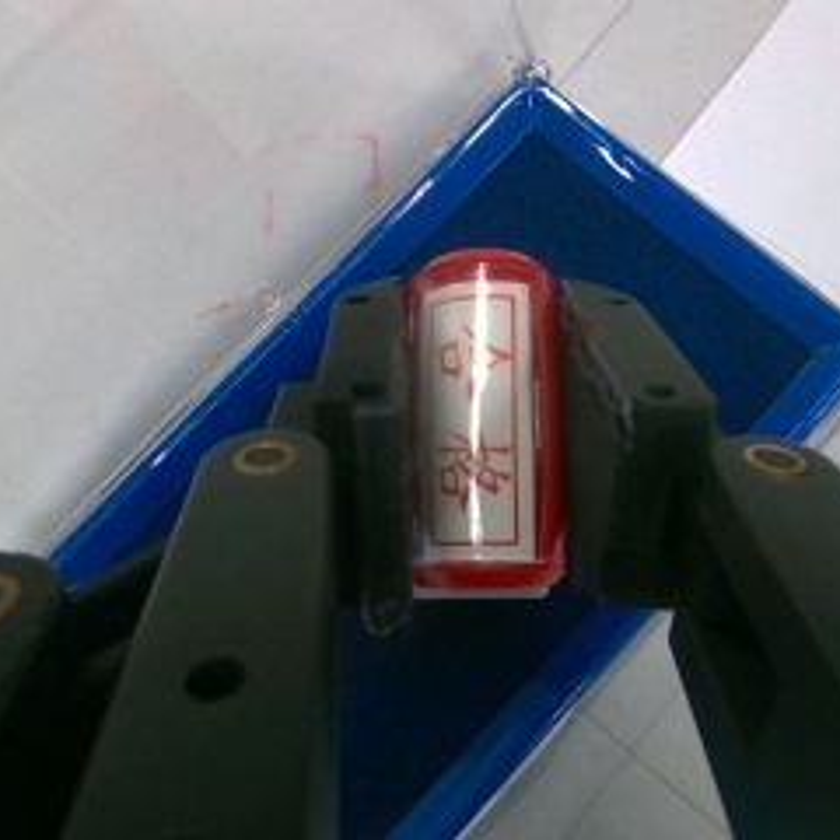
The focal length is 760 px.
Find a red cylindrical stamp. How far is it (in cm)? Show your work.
Location: (481, 295)
Opposite edges: (479, 249), (489, 592)
Apparent size = sqrt((489 - 479)**2 + (592 - 249)**2) = 343 px
Actual size ~ 4.8 cm
Depth = focal length * actual size / apparent size = 760 * 4.8 / 343 = 10.6 cm
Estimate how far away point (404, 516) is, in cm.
8.8
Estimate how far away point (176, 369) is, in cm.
15.6
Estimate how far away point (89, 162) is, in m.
0.167
